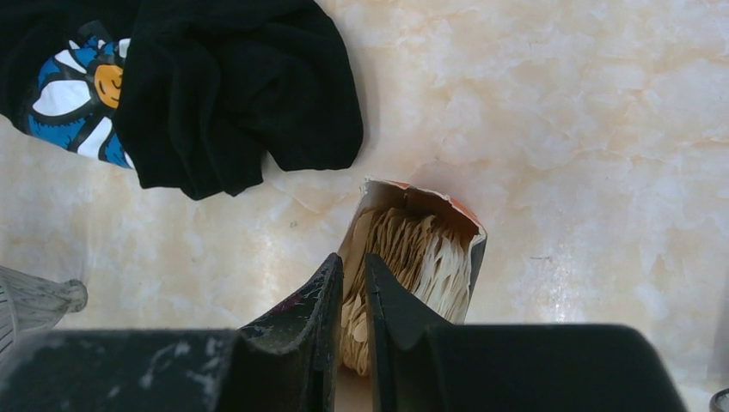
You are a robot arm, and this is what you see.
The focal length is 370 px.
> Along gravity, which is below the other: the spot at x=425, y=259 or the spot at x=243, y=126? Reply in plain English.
The spot at x=243, y=126 is lower.
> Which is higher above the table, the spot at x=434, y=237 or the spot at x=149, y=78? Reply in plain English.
The spot at x=434, y=237 is higher.
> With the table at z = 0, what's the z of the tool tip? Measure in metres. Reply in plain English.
The drop is 0.137 metres.
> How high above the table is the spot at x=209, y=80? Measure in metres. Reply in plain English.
It's 0.071 metres up.
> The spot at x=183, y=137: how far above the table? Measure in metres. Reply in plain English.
It's 0.072 metres up.
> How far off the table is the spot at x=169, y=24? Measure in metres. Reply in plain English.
Its height is 0.088 metres.
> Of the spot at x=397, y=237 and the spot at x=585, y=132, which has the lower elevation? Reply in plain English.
The spot at x=585, y=132 is lower.
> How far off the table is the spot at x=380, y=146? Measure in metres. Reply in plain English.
Its height is 0.000 metres.
